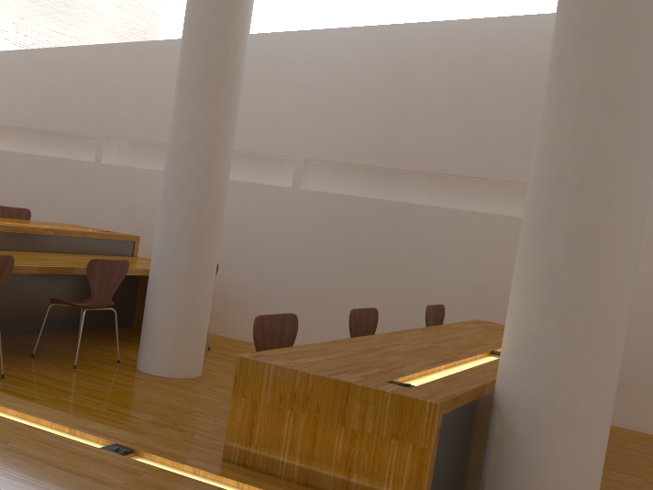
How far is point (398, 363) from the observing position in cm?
320

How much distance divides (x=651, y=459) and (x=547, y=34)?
3116 millimetres

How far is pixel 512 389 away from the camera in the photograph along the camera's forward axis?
290 cm

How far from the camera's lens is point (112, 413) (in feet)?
13.5

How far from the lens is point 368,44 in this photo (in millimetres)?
6713

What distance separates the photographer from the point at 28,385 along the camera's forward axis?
14.5 ft

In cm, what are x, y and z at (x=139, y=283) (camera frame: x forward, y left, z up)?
(698, 160, -33)

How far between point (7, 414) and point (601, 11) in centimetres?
262

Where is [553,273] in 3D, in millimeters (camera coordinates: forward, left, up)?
(2824, -789, -101)

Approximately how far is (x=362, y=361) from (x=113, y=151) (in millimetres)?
5566

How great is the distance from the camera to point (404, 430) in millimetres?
2587

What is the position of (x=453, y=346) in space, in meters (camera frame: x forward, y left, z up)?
(4.01, -0.63, -0.50)

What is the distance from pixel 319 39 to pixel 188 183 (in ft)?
7.75

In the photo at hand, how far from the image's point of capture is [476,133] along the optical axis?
6283 mm

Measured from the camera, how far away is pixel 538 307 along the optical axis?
2.85 meters

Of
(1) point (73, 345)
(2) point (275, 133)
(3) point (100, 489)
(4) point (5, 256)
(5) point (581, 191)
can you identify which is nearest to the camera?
(3) point (100, 489)

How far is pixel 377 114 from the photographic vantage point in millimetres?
6649

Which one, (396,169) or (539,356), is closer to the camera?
(539,356)

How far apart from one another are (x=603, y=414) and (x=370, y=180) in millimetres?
4247

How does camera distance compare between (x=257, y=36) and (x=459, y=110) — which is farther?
(x=257, y=36)

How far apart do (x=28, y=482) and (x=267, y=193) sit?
4.85 meters

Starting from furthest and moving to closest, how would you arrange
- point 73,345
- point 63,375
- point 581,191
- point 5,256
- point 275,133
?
1. point 275,133
2. point 73,345
3. point 63,375
4. point 5,256
5. point 581,191

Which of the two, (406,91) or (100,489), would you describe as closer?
(100,489)
